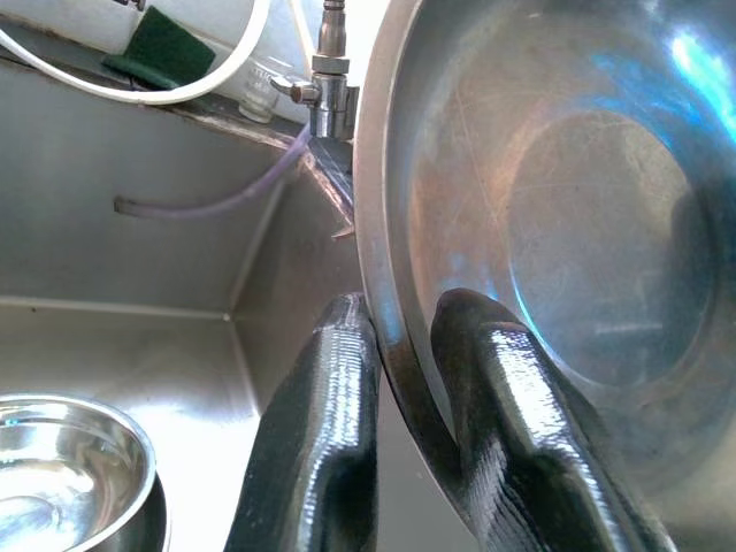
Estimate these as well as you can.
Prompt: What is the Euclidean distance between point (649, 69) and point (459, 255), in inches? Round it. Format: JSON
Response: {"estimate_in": 4}

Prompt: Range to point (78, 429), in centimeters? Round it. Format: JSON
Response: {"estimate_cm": 34}

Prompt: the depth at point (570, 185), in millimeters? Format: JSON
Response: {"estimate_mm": 142}

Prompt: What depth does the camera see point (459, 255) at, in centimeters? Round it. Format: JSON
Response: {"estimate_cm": 12}

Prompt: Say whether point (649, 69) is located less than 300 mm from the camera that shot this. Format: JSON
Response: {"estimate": true}

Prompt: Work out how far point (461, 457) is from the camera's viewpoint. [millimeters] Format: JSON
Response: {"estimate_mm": 78}

